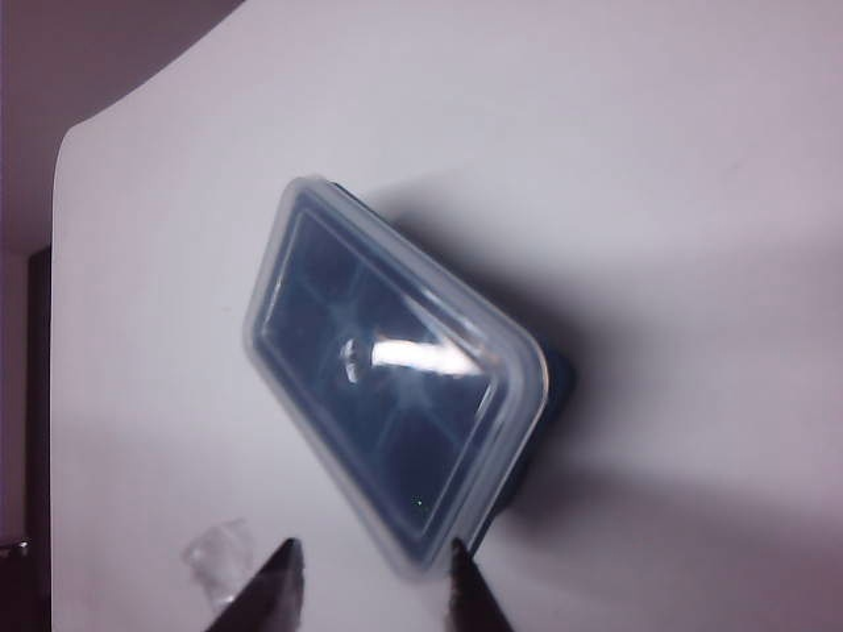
How much further along its pointing direction must the tool tip go to reach the level of the lid at (397, 370)? Measure in cm. Just the number.
Answer:
7.1
Verify: TCP axis passes within 3 centimeters of the lid at (397, 370).
Answer:
Yes.
